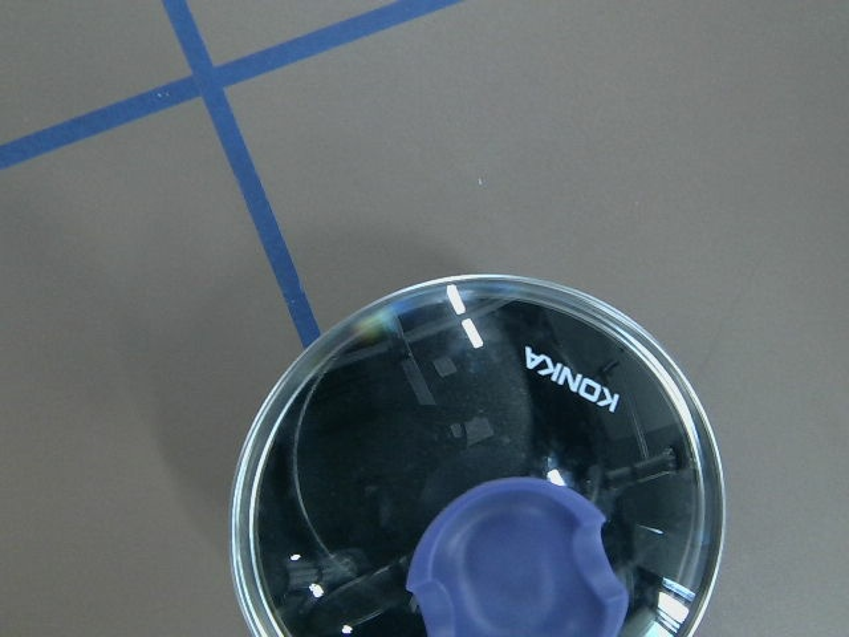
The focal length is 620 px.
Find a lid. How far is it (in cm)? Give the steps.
Pixel: (464, 384)
Edge pixels: (242, 456), (717, 456)
Apparent size = 717 - 242 = 475 px
Actual size: about 16.9 cm
Distance from the camera = focal length * actual size / apparent size = 620 * 16.9 / 475 = 22.1 cm
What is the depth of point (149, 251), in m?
0.283
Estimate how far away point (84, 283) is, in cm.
28.0
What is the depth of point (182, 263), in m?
0.284
